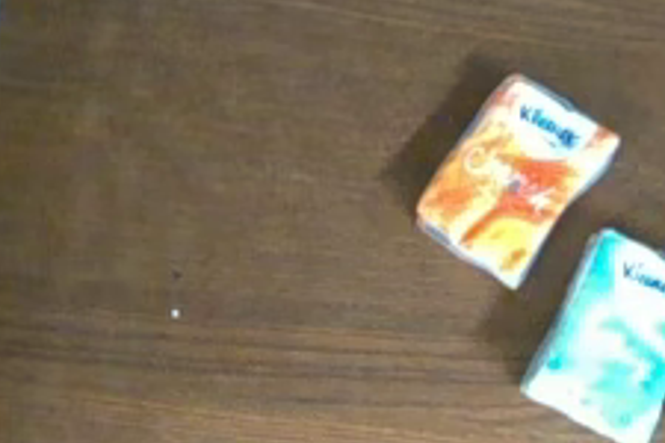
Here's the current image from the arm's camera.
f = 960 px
the small orange box broader than 3 centimeters
(Y/N)
Answer: Y
Whats the length of the small orange box
Measure in cm. Round it. Digits only.
Answer: 8
How far is the small orange box from me, looking through this camera? Measure in cm. Round it. Digits only.
Answer: 40
